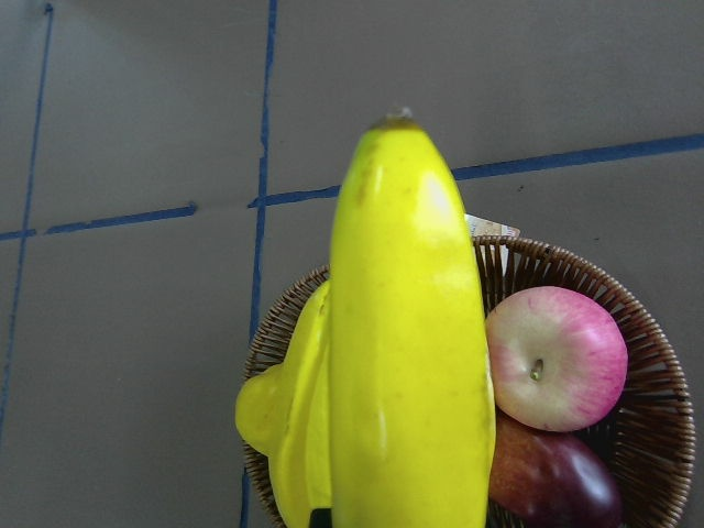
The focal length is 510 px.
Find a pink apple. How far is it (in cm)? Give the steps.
Pixel: (558, 354)
Endpoints: (550, 286), (567, 430)
Apparent size = √((567 - 550)² + (430 - 286)²) = 145 px
True size ≈ 8.0 cm
Distance = focal length · true size / apparent size = 510 · 8.0 / 145 = 28.1 cm
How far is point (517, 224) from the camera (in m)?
0.38
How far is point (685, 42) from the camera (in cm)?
34.3
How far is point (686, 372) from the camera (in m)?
0.32
